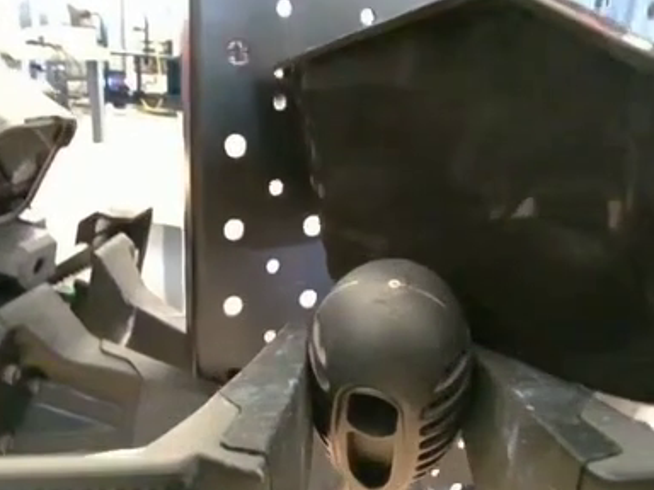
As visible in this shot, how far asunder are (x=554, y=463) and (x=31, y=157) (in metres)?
0.187

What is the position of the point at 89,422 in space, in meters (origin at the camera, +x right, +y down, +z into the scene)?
(-0.077, 0.057, 0.176)

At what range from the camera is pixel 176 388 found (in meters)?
0.180

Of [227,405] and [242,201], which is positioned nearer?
[227,405]

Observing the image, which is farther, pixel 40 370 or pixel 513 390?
pixel 40 370

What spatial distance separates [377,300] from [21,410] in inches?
5.58

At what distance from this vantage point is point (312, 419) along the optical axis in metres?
0.088

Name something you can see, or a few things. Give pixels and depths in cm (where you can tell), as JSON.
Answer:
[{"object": "black ribbed screwdriver handle", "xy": [390, 371], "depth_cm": 8.0}, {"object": "small black bin", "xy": [552, 194]}]

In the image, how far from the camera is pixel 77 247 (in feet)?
0.751

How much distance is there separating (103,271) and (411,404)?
170 millimetres

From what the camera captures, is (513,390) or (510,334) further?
(510,334)

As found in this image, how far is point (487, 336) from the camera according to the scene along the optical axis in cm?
10.4

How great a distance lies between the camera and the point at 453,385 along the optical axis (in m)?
0.084

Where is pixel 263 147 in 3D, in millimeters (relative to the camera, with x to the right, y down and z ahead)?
(-20, -31, 174)

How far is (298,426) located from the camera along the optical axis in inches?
2.93

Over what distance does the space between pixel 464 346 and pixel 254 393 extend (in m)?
0.035

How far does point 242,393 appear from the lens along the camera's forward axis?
7.2cm

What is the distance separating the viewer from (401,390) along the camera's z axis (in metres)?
0.080
